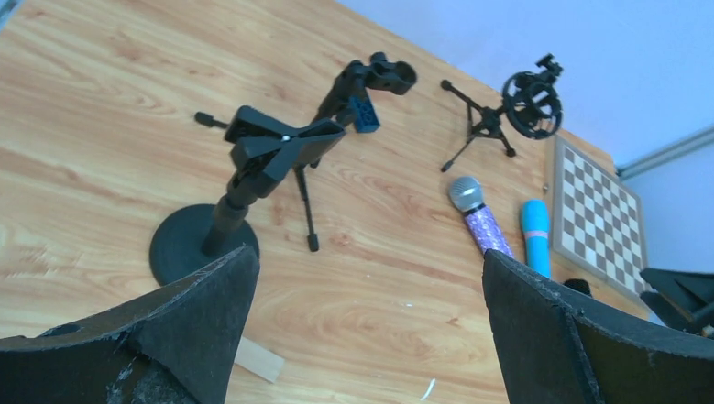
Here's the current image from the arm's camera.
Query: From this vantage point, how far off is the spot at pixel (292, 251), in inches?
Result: roughly 18.9 inches
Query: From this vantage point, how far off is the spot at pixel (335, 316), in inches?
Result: roughly 18.6 inches
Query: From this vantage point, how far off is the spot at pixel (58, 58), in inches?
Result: roughly 17.2 inches
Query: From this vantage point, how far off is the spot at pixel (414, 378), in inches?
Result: roughly 19.2 inches
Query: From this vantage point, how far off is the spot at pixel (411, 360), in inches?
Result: roughly 19.5 inches
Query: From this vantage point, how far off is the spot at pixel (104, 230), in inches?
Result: roughly 15.5 inches
